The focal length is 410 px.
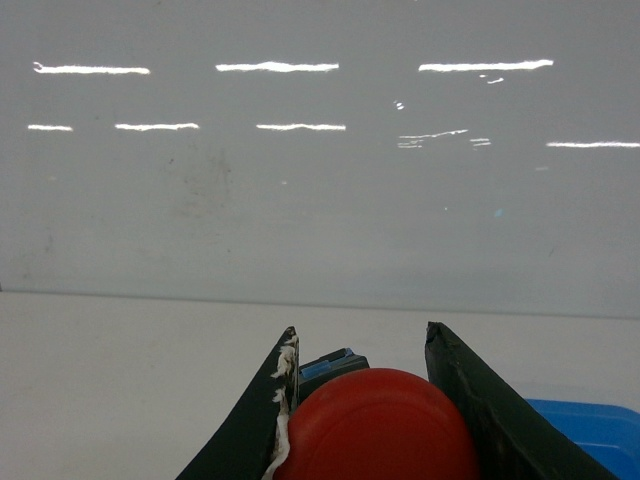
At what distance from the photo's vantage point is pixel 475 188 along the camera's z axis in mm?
499

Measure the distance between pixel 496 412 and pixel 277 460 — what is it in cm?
3.7

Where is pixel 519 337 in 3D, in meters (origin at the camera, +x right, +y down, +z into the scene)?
(0.228, 0.104, 0.492)

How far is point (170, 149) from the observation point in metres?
0.523

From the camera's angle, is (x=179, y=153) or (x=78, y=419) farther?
(x=179, y=153)

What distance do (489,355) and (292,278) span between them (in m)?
0.266

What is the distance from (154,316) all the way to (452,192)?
0.422 m

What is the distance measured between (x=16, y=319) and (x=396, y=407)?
648mm

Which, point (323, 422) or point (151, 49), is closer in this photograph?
point (323, 422)

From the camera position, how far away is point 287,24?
1.539ft

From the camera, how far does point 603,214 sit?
1.621 feet

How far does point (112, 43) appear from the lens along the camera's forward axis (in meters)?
0.497

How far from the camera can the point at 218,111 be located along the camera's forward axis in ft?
1.648

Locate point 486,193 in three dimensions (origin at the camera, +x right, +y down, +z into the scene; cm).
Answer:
(19.1, -7.2, 49.9)

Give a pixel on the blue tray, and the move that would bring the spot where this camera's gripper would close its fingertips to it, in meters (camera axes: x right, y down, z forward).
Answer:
(591, 429), offset (0.226, 0.138, 0.266)

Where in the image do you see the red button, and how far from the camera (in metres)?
(372, 427), 0.068 metres

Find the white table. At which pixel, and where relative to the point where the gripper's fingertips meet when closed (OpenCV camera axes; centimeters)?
(130, 380), offset (-23.3, 12.2, 35.1)

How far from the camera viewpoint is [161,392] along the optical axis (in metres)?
0.437

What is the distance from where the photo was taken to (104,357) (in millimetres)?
482

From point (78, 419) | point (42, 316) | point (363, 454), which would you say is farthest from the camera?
point (42, 316)
